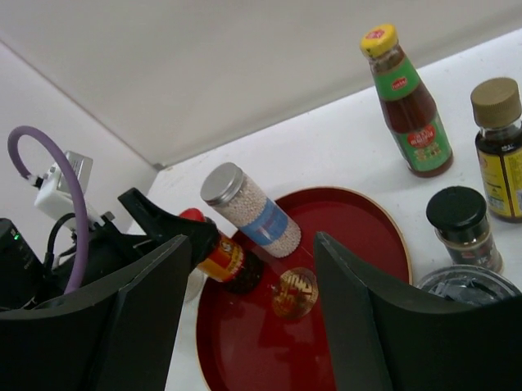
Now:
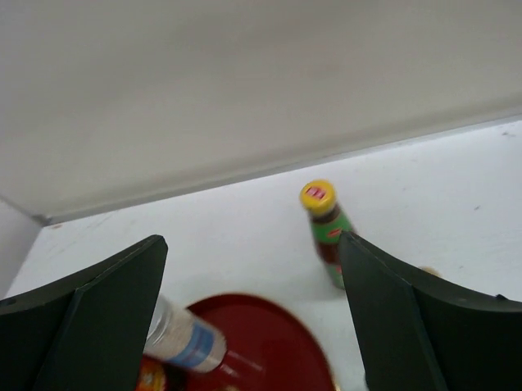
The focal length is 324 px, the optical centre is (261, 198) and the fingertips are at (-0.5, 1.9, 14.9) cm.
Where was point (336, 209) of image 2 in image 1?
[398, 51]
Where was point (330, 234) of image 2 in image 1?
[395, 84]
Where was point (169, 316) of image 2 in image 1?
[241, 182]
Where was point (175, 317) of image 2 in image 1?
[248, 185]
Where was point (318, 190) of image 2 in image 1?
[377, 32]
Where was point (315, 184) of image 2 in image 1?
[376, 28]
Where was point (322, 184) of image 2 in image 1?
[382, 27]
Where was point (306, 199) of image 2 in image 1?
[365, 42]
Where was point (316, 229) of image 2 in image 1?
[380, 82]
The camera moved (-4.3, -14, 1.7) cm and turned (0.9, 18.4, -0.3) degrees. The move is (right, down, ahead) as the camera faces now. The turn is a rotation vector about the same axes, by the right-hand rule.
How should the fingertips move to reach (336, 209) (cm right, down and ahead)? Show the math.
Match in image 1: (398, 51)
Lens distortion: small
With the camera's turn undone = (398, 51) rotated by (-0.9, -18.4, 0.3) degrees = (287, 68)
Parallax in y = 68 - 209 = -141 px
Pixels from centre = 68 - 198 = -130 px
Depth = (focal length · move down - pixels from centre · move ahead) / parallax = (324 · (-14) - (-130) · 1.7) / (-141) = (-4536 - (-221)) / (-141) = -4315 / (-141) = 30.6 cm
Right of the camera = (x - centre x) · depth / focal length = (336 - 261) · 30.6 / 324 = 7.1 cm
Down from the camera = (y - centre y) · depth / focal length = (209 - 198) · 30.6 / 324 = 1.0 cm
From the fingertips = (right, down, depth) - fingertips = (7.1, 1.0, 30.6) - (-0.5, 1.9, 14.9) = (7.6, -0.9, 15.7) cm
Between the fingers? no
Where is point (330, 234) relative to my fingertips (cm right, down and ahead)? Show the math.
Match in image 1: (395, 84)
Lens distortion: small
With the camera's turn undone = (395, 84) rotated by (-0.9, -18.4, 0.3) degrees = (284, 98)
Parallax in y = 98 - 234 = -136 px
Pixels from centre = 98 - 198 = -100 px
Depth = (focal length · move down - pixels from centre · move ahead) / parallax = (324 · (-14) - (-100) · 1.7) / (-136) = (-4536 - (-170)) / (-136) = -4366 / (-136) = 32.1 cm
Right of the camera = (x - centre x) · depth / focal length = (330 - 261) · 32.1 / 324 = 6.8 cm
Down from the camera = (y - centre y) · depth / focal length = (234 - 198) · 32.1 / 324 = 3.6 cm
From the fingertips = (right, down, depth) - fingertips = (6.8, 3.6, 32.1) - (-0.5, 1.9, 14.9) = (7.3, 1.7, 17.2) cm
Between the fingers? no
